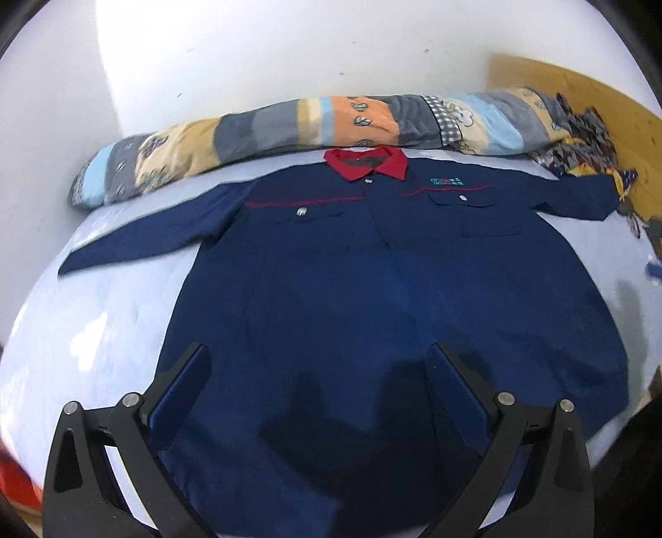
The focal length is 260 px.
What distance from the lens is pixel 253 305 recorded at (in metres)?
0.255

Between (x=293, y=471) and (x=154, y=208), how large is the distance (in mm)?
629

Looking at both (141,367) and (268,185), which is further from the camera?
(268,185)

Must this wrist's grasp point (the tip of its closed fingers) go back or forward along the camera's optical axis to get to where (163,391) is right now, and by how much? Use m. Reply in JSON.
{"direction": "back", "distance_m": 0.063}

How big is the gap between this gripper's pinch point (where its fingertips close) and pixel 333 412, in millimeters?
86

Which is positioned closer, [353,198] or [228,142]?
[353,198]

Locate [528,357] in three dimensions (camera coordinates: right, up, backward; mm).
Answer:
(200, -83, -172)

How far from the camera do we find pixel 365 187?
427 millimetres

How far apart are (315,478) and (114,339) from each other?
30.3 centimetres

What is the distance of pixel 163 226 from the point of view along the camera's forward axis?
0.431 metres

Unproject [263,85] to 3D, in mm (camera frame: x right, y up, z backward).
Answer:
(-243, 795, -858)

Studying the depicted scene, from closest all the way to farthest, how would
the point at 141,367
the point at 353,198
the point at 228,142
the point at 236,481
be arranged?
1. the point at 236,481
2. the point at 141,367
3. the point at 353,198
4. the point at 228,142

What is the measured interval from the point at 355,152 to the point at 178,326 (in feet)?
1.697

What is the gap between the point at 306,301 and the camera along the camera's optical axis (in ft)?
0.829

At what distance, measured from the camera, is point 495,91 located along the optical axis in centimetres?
58.3

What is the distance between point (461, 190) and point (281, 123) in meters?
0.451

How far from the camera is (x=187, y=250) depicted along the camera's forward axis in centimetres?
36.0

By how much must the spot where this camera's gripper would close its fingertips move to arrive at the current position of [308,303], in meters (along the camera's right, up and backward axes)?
(-0.011, 0.002, -0.120)

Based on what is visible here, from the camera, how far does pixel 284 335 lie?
8.94 inches

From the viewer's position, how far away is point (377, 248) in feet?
0.978

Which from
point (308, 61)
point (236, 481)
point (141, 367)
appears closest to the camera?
point (236, 481)

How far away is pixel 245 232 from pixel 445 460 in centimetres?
35.9

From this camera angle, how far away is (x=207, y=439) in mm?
154

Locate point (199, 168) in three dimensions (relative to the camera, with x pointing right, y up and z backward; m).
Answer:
(-0.334, 0.285, -0.610)

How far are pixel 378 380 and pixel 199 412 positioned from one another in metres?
0.152

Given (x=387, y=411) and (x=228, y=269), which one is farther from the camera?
(x=228, y=269)

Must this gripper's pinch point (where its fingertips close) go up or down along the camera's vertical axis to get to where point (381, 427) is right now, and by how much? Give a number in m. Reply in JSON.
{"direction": "down", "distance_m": 0.082}
